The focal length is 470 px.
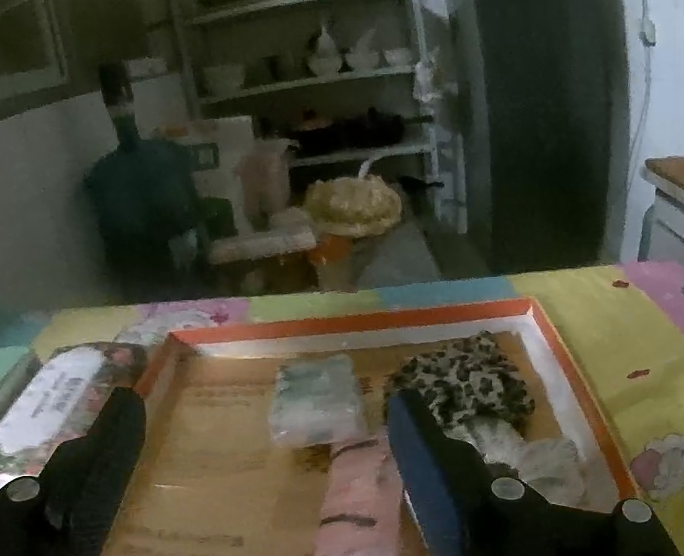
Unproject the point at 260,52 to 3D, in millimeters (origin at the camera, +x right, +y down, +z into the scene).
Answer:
(-340, -1018, 1904)

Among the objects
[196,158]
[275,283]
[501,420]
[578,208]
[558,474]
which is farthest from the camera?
[578,208]

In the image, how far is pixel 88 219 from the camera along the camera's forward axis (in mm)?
966

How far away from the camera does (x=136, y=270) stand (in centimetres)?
103.9

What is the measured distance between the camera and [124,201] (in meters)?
0.956

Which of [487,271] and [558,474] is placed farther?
[487,271]

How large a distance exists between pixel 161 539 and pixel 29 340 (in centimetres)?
33.4

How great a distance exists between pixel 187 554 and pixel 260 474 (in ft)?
0.222

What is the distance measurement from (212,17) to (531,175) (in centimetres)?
144.9

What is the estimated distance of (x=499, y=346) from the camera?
34.1 centimetres

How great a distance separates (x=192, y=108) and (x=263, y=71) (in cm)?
35.8

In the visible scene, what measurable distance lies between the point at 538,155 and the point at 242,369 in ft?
5.718

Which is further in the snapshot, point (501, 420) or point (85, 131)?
point (85, 131)

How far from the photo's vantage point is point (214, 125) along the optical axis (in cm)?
125.8

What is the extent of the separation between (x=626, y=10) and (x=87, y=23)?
2.038 m

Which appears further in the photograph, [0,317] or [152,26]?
[152,26]

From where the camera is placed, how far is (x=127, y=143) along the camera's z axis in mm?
943

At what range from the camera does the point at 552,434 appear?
259mm

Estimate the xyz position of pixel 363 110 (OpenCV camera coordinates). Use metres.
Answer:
(0.116, -0.766, 2.052)

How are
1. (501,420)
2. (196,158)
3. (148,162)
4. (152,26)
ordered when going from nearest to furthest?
1. (501,420)
2. (148,162)
3. (196,158)
4. (152,26)

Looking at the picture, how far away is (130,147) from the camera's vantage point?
0.949m

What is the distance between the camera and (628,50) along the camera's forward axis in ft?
5.004

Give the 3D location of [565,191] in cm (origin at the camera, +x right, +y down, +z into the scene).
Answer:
(98.1, -36.1, 183.1)
